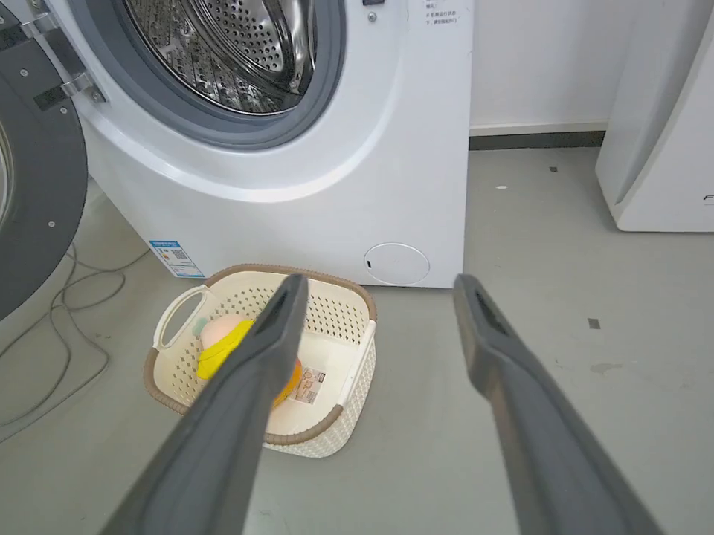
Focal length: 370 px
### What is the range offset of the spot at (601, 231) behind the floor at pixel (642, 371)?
Approx. 7.6 inches

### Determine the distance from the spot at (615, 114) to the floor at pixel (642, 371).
Approx. 19.5 inches

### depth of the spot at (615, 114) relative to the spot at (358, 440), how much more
Approx. 5.7 inches

